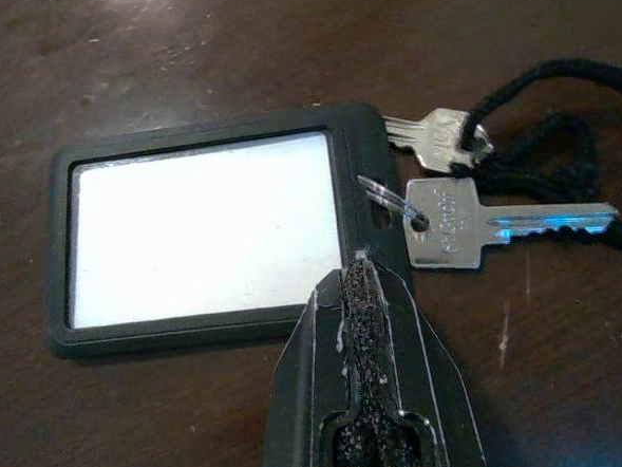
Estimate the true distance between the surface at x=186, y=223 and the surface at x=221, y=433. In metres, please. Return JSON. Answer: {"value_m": 0.059}
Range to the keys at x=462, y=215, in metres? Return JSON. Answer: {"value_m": 0.116}
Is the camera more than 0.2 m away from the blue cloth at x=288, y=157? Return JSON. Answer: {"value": null}
